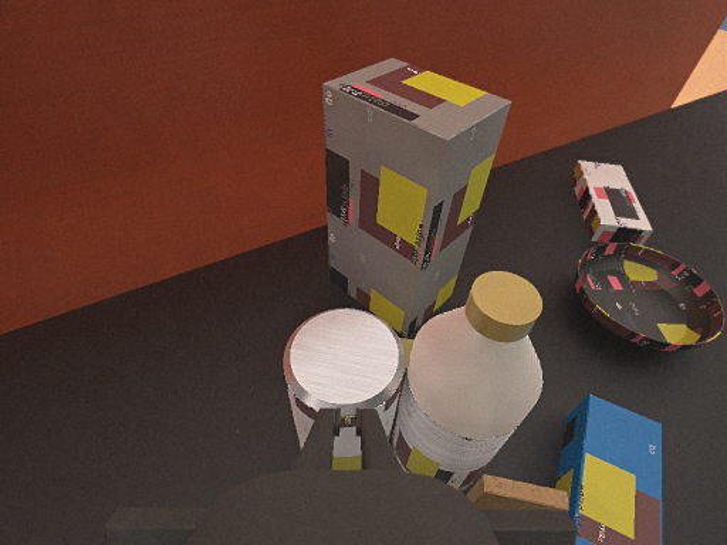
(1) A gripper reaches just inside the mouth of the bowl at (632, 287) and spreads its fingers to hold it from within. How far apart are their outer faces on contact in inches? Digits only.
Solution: 5
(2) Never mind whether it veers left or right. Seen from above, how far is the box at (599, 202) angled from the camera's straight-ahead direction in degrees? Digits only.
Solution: 8
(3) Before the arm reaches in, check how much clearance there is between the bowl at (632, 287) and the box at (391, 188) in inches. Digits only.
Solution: 5
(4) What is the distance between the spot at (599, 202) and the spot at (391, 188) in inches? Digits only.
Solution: 13
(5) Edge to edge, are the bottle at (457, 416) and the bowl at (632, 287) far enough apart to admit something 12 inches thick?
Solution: no
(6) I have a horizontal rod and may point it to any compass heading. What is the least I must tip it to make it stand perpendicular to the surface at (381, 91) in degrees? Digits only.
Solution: 90
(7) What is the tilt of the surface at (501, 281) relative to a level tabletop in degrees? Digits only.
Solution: 0
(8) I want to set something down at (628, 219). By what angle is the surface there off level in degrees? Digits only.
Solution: 1
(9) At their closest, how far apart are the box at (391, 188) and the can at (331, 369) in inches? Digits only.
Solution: 3
